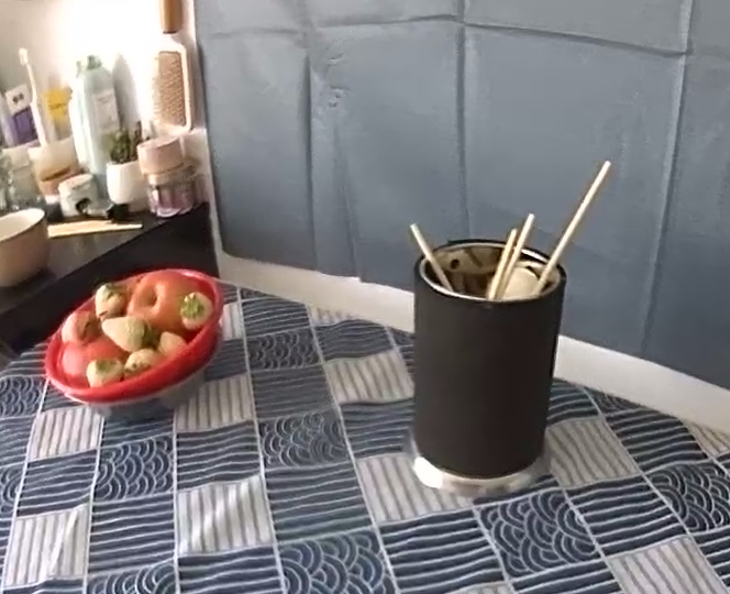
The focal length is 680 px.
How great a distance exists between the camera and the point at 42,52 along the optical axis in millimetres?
987

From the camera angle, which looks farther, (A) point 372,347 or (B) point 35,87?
(B) point 35,87

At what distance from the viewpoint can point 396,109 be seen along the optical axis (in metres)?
0.686

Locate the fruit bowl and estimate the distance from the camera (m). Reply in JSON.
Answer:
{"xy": [135, 345], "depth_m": 0.567}

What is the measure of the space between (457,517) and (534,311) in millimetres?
162

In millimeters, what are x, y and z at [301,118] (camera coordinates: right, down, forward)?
(-75, -209, 765)

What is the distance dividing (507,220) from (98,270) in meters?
0.485

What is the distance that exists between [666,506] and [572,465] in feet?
0.277

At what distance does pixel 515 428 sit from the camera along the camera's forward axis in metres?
0.477

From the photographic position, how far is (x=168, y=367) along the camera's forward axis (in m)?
0.550

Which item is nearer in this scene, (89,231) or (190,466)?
(190,466)

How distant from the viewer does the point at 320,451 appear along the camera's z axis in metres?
0.545

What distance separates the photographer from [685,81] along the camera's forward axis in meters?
0.504

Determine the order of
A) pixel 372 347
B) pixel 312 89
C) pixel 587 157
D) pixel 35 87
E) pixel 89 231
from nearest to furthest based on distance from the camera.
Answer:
1. pixel 587 157
2. pixel 372 347
3. pixel 312 89
4. pixel 89 231
5. pixel 35 87

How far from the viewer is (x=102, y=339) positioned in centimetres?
57.4

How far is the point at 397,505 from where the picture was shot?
487 millimetres

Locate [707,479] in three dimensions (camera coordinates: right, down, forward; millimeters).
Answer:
(280, 140, 488)

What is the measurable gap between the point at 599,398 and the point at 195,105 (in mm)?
617
